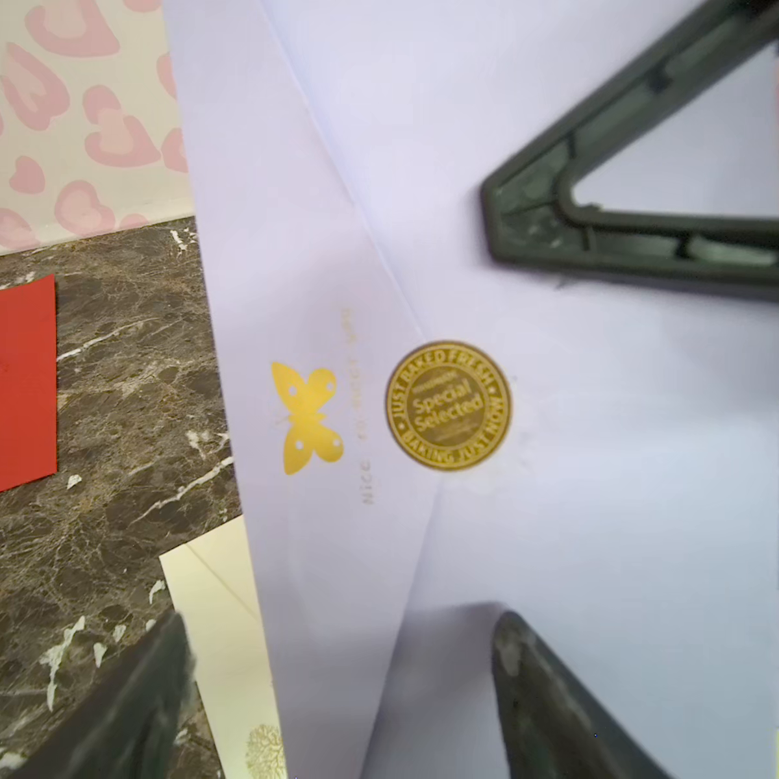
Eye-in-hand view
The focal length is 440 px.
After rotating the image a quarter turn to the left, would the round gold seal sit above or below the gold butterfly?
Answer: Above.
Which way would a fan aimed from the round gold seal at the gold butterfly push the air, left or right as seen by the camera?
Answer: Left.
